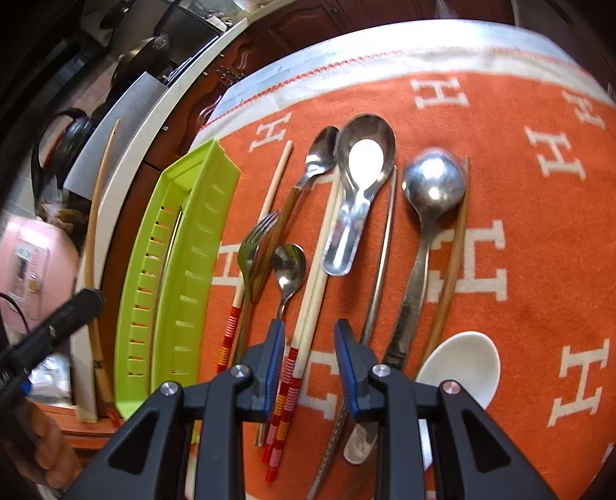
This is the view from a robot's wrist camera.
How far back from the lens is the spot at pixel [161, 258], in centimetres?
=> It's about 24.4 cm away.
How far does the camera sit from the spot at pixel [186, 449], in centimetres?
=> Its depth is about 5.2 cm.
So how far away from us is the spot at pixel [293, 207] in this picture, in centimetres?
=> 16.4 cm or so.
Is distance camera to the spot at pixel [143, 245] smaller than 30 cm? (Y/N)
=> Y
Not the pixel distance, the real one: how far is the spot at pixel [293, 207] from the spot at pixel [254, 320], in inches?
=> Estimated: 3.3 in.
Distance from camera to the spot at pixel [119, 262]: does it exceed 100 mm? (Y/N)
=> Y
